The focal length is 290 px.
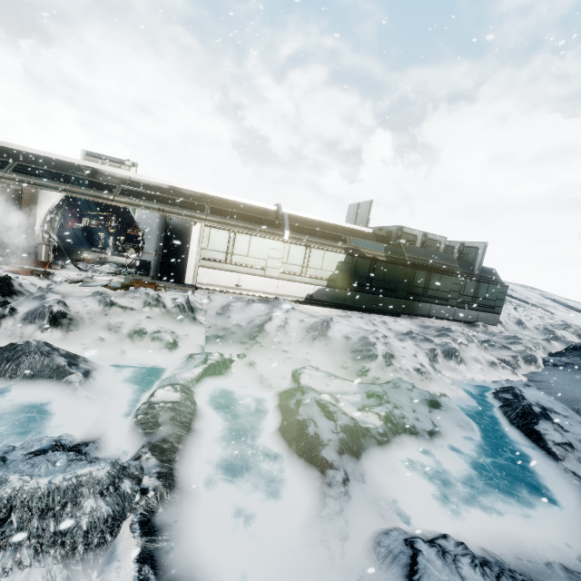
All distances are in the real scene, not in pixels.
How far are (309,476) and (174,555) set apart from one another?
6.94 feet

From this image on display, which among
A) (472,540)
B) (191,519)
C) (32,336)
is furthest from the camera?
(32,336)

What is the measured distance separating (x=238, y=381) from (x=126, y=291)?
18.6 ft

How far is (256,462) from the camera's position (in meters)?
4.96

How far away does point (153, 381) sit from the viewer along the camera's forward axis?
6820 millimetres

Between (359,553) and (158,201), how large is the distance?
1770 cm

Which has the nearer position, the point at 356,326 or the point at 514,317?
the point at 356,326

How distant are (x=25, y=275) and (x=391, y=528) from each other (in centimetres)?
1211

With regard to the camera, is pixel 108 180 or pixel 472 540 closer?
pixel 472 540

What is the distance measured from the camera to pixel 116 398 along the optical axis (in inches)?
225

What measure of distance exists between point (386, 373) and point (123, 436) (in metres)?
6.99

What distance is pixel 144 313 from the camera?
877cm

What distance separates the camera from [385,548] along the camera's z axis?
3535mm

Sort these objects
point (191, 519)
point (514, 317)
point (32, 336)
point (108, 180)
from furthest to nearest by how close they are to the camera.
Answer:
point (514, 317) > point (108, 180) > point (32, 336) > point (191, 519)

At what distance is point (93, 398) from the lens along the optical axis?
217 inches

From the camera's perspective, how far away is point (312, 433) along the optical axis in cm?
513

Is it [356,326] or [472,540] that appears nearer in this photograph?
[472,540]

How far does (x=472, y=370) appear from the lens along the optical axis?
1116 centimetres

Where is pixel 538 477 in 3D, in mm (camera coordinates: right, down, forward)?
(5101, 3852, 5969)

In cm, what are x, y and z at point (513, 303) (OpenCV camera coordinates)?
(2369, 140, 3088)

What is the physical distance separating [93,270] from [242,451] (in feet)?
33.7

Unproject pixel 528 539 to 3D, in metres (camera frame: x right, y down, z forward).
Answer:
(3.49, 3.65, 4.25)

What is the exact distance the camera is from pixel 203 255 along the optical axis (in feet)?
41.1
